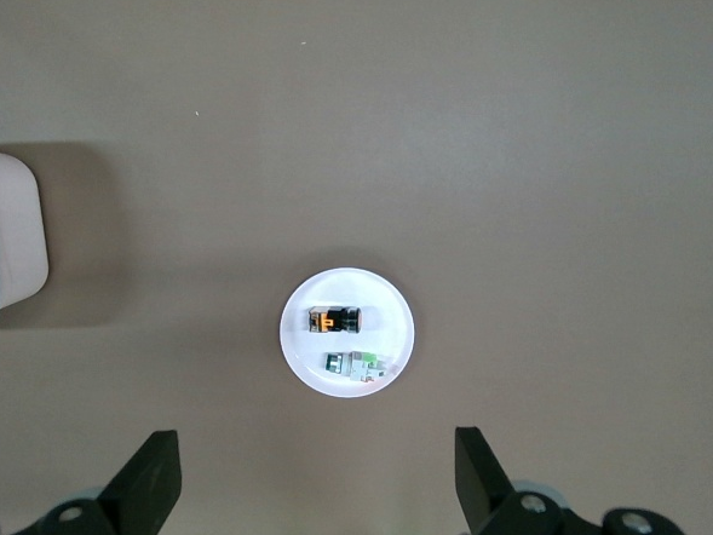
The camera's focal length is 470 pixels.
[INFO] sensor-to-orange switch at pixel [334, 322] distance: 62.0 cm
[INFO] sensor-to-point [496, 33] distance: 59.6 cm
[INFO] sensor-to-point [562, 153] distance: 61.9 cm
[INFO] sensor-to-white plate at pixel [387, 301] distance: 64.6 cm
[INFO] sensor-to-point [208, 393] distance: 67.5 cm
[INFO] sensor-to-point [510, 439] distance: 68.3 cm
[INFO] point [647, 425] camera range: 67.7 cm
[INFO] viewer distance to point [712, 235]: 63.4 cm
